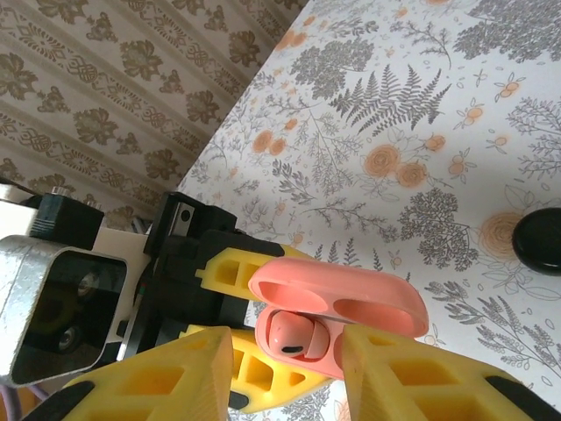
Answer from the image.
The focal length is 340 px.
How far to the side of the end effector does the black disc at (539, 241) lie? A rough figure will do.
Right: 18cm.

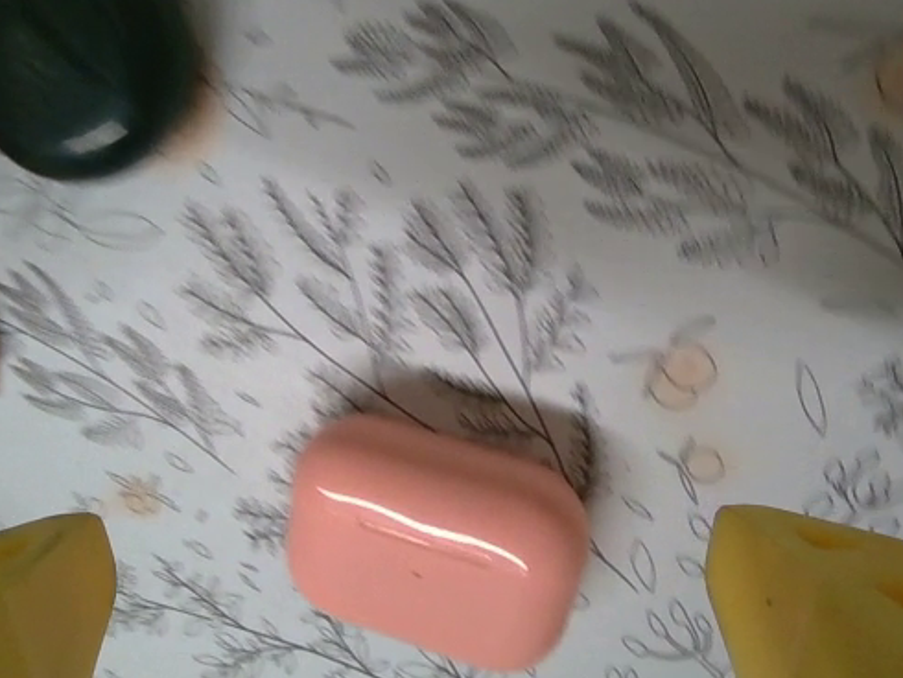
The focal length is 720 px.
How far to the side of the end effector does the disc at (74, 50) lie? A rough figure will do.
Left: 6cm.

